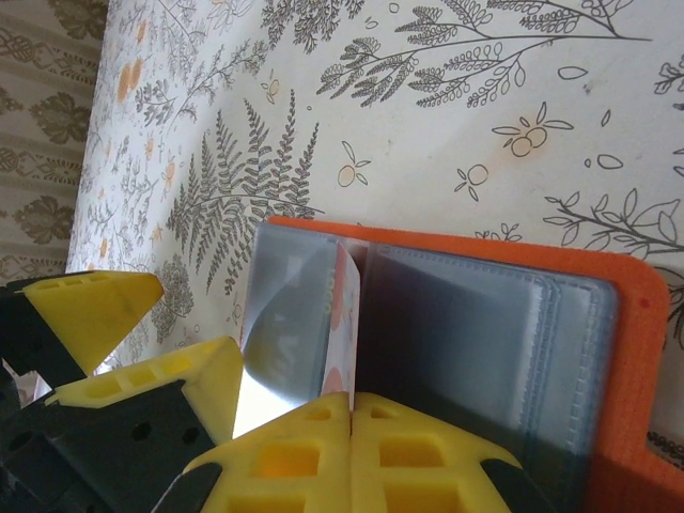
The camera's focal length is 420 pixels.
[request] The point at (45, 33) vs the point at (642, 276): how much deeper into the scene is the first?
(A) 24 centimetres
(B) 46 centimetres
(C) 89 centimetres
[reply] B
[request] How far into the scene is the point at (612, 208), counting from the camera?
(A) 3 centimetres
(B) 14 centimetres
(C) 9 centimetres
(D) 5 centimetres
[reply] C
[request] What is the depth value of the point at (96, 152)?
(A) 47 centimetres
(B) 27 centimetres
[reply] A
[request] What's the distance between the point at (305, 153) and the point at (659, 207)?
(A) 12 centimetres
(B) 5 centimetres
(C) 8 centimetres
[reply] A
